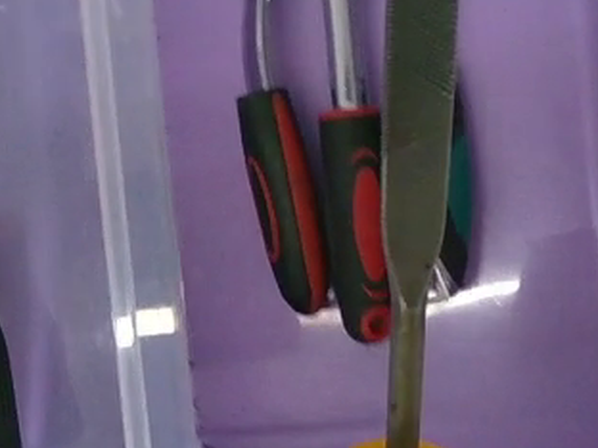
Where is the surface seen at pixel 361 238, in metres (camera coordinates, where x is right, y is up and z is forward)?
(0.017, -0.004, 0.208)

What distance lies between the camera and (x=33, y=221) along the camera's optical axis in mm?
178

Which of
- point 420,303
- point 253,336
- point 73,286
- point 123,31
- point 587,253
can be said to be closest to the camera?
point 420,303

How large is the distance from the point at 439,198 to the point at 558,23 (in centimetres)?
14.1

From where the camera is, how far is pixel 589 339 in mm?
203

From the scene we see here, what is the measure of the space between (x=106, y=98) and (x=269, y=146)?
76 mm

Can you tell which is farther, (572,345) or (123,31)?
(572,345)

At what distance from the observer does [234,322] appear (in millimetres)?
242

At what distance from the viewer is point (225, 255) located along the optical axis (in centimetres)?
24.2

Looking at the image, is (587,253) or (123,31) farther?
(587,253)

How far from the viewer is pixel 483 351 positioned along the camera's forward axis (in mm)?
214

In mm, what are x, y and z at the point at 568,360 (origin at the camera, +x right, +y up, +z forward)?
(76, -39, 205)

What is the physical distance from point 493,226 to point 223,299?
0.291 ft

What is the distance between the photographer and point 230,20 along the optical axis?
239mm

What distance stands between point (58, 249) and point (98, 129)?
0.043 metres

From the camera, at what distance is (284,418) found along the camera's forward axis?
23.8 cm

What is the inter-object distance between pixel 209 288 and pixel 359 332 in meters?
0.057

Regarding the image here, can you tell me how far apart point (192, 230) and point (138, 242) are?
9.7cm

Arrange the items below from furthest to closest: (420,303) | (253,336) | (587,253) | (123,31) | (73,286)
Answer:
1. (253,336)
2. (587,253)
3. (73,286)
4. (123,31)
5. (420,303)

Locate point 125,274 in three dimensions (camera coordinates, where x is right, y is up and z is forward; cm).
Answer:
(-3.2, -1.0, 14.5)

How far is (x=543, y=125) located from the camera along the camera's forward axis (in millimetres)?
206

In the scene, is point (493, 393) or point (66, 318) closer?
point (66, 318)

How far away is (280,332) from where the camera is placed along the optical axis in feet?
0.777
